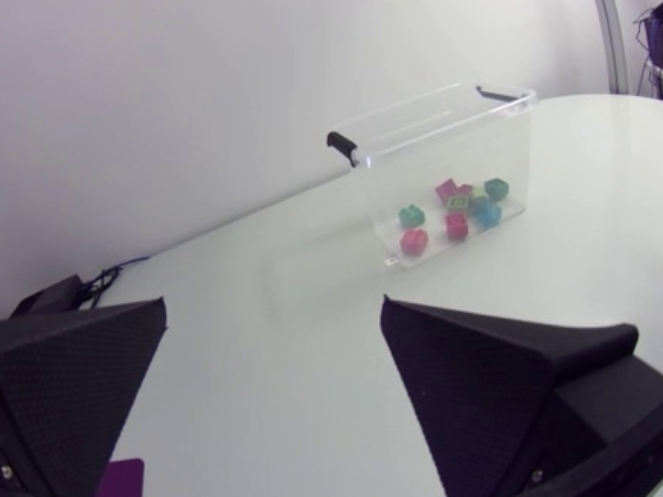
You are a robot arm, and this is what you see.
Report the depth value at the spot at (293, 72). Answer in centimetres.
67.9 cm.
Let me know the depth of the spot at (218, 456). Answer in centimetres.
30.1 cm.
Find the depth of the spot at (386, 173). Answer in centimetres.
37.6 cm.
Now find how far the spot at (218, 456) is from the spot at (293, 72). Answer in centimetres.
71.3 cm.
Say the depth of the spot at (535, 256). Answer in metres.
0.400 m.
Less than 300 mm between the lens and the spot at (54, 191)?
No.
